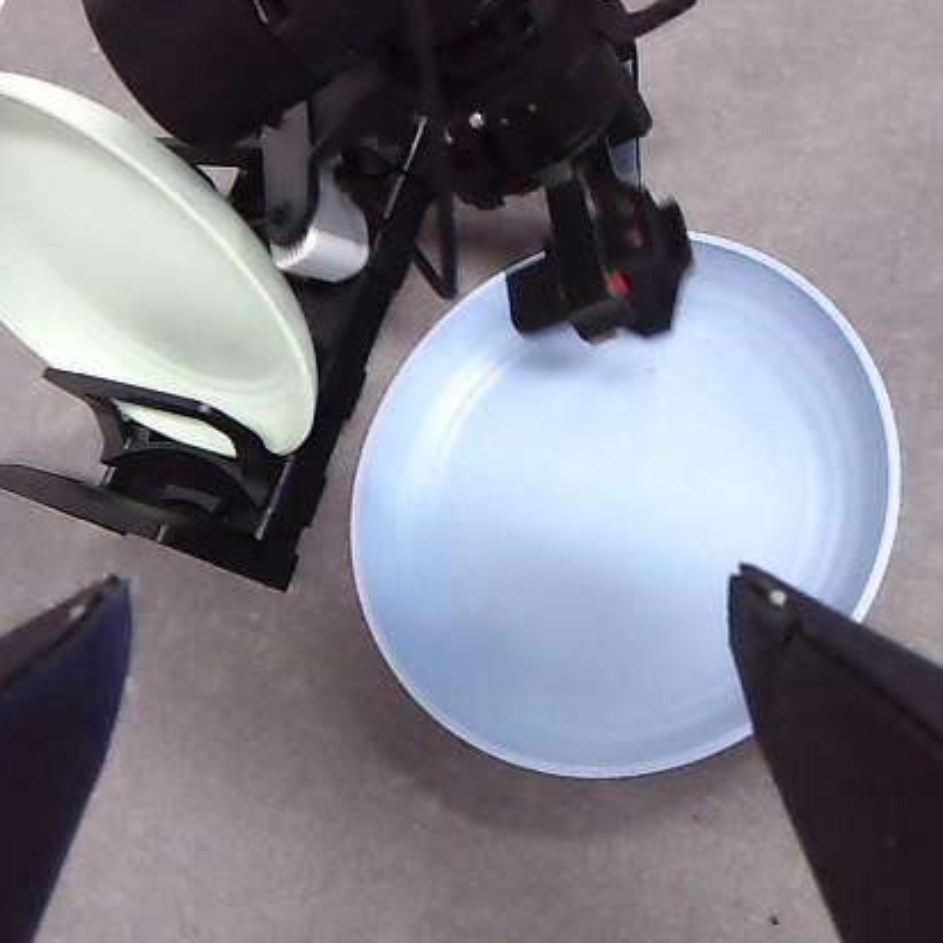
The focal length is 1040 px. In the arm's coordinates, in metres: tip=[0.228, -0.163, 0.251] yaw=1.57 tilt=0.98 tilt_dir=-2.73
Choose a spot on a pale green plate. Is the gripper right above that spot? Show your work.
Pale green plate: at (94, 257)
Where the gripper would land: (846, 816)
Error right in the picture ≈ -0.239 m
Error up in the picture ≈ 0.225 m
Picture right, in the arm's axes = (cos(yaw), sin(yaw)) = (cos(1.57), sin(1.57)) = (0.001, 1.000)
Picture up, in the arm's axes = (-sin(yaw), cos(yaw)) = (-1.000, 0.001)
Move = error right × picture right + error up × picture up = -0.239 × (0.001, 1.000) + 0.225 × (-1.000, 0.001) = (-0.225, -0.239) m
New position = tip + move = (0.228, -0.163) + (-0.225, -0.239) = (0.003, -0.402) m
Length of the move = √((-0.225)² + (-0.239)²) = 0.328 m
Lined up (within 0.02 m)? 0.328 ≥ 0.02, so no
